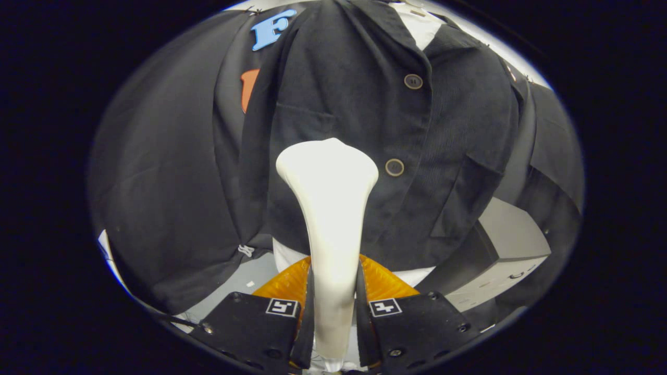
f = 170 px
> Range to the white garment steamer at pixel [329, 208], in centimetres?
11.5 cm.
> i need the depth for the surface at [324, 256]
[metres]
0.106 m.
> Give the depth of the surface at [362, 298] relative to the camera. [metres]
0.073 m.
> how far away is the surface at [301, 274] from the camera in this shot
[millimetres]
101 mm.
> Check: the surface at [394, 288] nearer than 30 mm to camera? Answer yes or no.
No.
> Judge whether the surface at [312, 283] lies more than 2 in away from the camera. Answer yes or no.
Yes.
